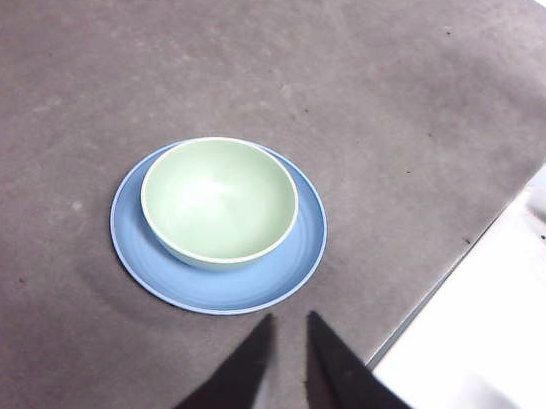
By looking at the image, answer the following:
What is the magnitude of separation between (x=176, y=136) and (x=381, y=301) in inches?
11.21

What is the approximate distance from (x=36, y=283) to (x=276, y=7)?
52.8 cm

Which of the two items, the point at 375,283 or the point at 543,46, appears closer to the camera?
the point at 375,283

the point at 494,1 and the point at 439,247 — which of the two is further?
the point at 494,1

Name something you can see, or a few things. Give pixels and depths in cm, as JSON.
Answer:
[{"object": "blue plate", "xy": [166, 267], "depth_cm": 41.0}, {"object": "green bowl", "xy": [220, 200], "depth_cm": 46.8}]

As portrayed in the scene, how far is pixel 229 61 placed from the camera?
2.001ft

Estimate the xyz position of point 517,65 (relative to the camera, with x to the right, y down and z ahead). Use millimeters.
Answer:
(394, -224, 726)

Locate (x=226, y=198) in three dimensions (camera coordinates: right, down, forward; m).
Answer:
(-0.048, -0.006, 0.468)

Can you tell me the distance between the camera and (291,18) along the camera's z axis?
0.697m

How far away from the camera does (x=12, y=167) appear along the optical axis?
1.495 ft

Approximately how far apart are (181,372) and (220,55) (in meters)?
0.416

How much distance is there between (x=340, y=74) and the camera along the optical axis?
0.634 metres

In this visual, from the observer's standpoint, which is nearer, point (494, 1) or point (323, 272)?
point (323, 272)

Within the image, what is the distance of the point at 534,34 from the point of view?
79.7 centimetres

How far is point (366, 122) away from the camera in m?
0.582

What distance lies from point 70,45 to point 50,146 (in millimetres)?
169

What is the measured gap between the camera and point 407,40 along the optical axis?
71.6 cm

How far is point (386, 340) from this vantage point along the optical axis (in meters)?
0.409
